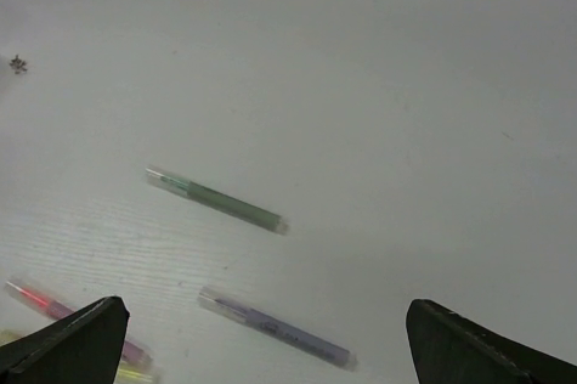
<question>If something were placed exactly halfway between the pink pen seen at x=39, y=299 and the green pen seen at x=176, y=184, would it appear to the left of the pink pen seen at x=39, y=299?
1: yes
2: no</question>
<answer>2: no</answer>
<question>If the photo is trimmed a little at a time from the top, which of the pink pen seen at x=39, y=299 or the green pen seen at x=176, y=184 gets cut off first?
1: the green pen
2: the pink pen</question>
<answer>1: the green pen</answer>
<question>Rotate this image 180 degrees: would the pink pen seen at x=39, y=299 then appear lower than the green pen seen at x=176, y=184?
1: yes
2: no</question>
<answer>2: no</answer>
<question>Which arrow key, left or right, moves a cursor on this image from the green pen seen at x=176, y=184 toward the pink pen seen at x=39, y=299?
1: right
2: left</question>
<answer>2: left</answer>
